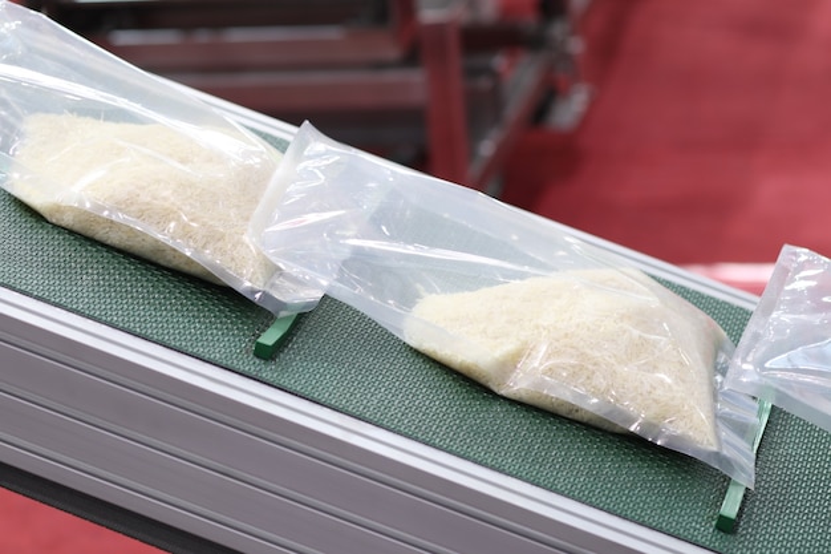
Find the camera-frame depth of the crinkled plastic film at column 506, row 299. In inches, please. Roughly 45.5 inches.
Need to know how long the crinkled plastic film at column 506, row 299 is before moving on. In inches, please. Approximately 13.4 inches.
